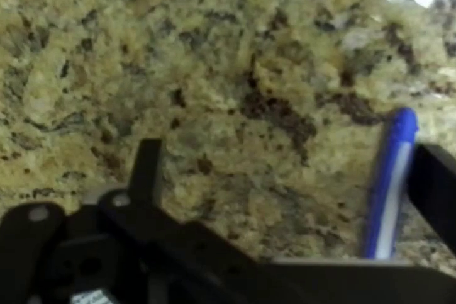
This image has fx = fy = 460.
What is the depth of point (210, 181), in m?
0.180
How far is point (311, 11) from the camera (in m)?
0.151
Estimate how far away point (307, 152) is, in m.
0.168
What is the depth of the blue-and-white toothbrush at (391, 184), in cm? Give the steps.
Physical size ≈ 1.0 cm
Edges: (373, 180), (403, 187)
Size in the image = sqrt((403 - 373)^2 + (187 - 180)^2) = 31 px
Depth = focal length * physical size / size in the image = 460 * 1.0 / 31 = 14.8 cm
